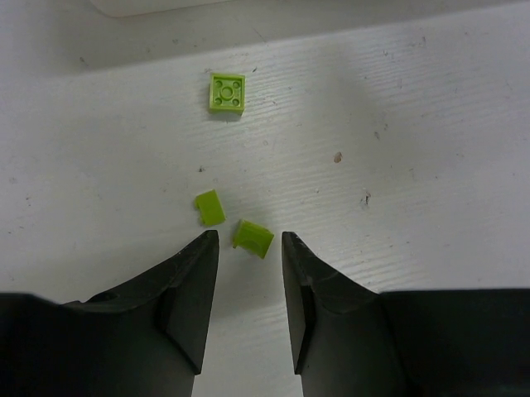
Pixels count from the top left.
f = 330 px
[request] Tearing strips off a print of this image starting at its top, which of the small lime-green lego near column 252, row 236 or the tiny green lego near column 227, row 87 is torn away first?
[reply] the tiny green lego
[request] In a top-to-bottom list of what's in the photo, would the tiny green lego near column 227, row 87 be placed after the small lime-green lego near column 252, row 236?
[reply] no
